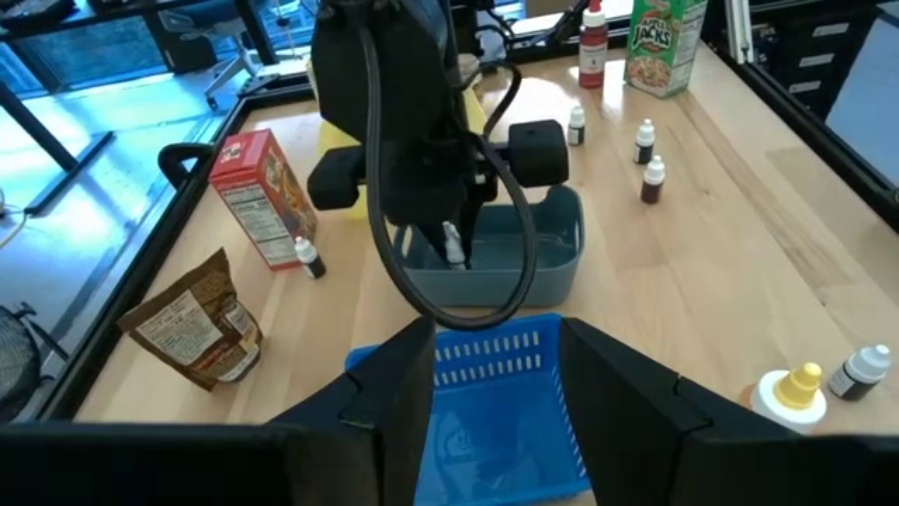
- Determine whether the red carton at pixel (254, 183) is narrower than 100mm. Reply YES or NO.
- YES
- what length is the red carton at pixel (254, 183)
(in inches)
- My estimate is 5.4in.
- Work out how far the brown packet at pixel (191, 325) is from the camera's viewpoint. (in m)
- I'd say 0.338m.
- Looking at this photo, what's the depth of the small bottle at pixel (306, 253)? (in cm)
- I'd estimate 43.2cm.
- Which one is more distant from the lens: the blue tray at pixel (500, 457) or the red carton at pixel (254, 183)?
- The red carton is the more distant one.
